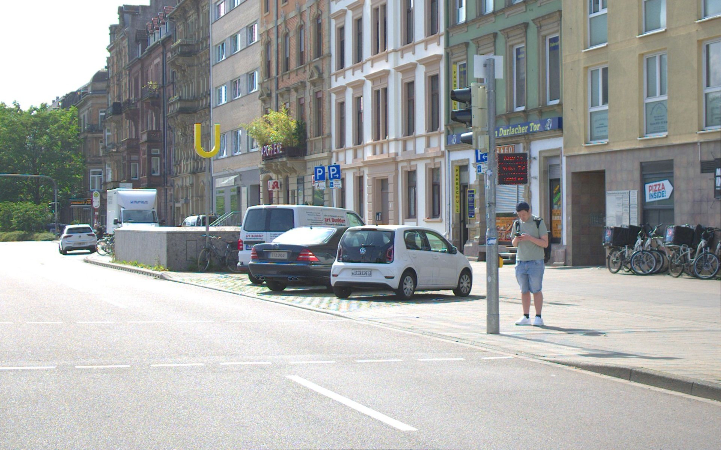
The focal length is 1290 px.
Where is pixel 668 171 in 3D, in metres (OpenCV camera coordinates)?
(8.20, -1.29, 34.01)

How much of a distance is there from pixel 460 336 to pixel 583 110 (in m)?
22.8

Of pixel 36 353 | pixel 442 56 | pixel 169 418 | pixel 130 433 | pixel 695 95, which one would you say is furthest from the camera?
pixel 442 56

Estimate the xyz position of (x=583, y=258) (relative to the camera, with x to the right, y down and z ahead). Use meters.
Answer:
(6.76, 1.12, 38.57)

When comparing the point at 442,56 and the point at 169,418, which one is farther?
the point at 442,56

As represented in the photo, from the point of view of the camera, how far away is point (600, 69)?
37364mm

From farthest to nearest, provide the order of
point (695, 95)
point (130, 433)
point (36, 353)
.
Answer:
1. point (695, 95)
2. point (36, 353)
3. point (130, 433)

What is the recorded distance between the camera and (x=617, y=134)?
1424 inches

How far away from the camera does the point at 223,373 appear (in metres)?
12.3

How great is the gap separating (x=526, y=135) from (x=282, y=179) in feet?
107

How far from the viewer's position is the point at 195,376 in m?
12.0

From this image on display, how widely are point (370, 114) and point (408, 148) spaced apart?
19.1 feet

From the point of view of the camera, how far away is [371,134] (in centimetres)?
5797

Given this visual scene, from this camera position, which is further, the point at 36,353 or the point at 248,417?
the point at 36,353

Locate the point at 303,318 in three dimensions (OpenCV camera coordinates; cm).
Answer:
(-83, 151, 1980)

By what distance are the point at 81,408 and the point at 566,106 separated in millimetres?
30837

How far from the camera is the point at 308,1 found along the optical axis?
66.7 meters

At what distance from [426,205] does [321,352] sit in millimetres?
37272

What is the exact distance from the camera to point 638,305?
77.0ft

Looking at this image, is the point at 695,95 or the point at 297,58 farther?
the point at 297,58

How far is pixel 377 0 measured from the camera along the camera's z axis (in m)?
55.1

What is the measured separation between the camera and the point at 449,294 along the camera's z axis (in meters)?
26.9

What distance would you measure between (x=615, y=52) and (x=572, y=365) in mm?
24432
